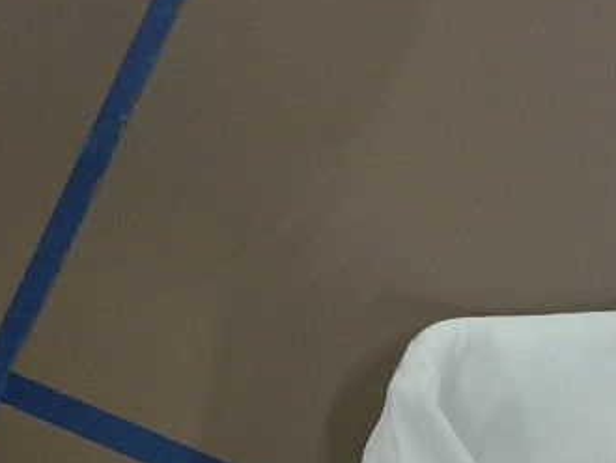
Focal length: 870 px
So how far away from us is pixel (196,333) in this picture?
~27.6 cm
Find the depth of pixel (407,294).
~27.7 cm
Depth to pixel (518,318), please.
~27.4 cm
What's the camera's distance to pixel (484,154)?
~28.4 cm
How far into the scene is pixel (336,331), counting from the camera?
~27.6 cm
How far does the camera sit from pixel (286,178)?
~28.3 cm
